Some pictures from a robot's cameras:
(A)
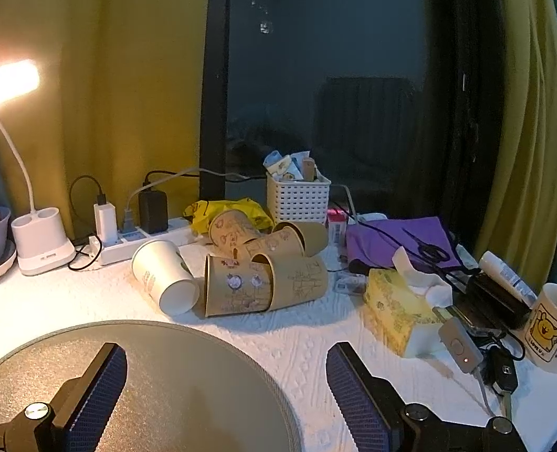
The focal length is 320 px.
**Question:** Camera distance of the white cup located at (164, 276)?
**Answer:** 33.4 centimeters.

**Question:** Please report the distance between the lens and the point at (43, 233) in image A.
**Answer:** 41.3 centimeters.

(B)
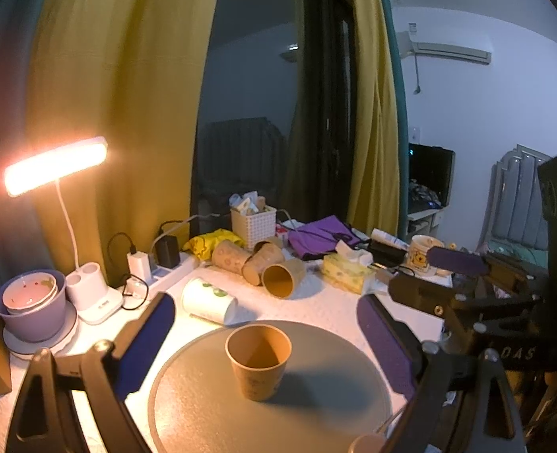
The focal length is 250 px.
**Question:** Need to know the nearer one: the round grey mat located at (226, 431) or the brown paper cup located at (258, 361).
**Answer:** The round grey mat.

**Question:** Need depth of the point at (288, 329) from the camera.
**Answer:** 37.6 centimeters.

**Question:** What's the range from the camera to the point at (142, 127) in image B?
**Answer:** 38.7 centimeters.

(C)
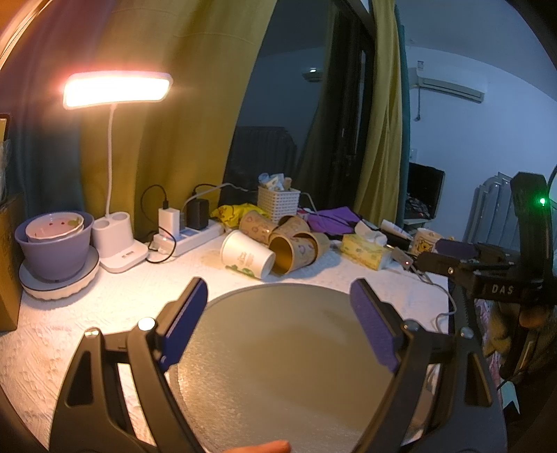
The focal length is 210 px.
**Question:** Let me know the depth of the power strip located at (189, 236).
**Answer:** 42.0 centimeters.

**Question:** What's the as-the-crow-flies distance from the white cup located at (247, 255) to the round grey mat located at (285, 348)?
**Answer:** 16.8 centimeters.

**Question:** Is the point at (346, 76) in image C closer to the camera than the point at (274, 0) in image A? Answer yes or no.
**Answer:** No.

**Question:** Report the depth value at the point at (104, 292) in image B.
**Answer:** 37.5 centimeters.

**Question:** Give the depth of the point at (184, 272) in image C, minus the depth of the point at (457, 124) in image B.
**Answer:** -114.9 centimeters.

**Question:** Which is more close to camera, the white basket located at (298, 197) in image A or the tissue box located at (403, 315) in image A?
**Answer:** The tissue box.

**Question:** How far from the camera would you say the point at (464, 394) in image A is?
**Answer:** 25.3 centimeters.

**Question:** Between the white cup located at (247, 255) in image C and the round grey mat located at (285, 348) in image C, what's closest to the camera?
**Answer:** The round grey mat.

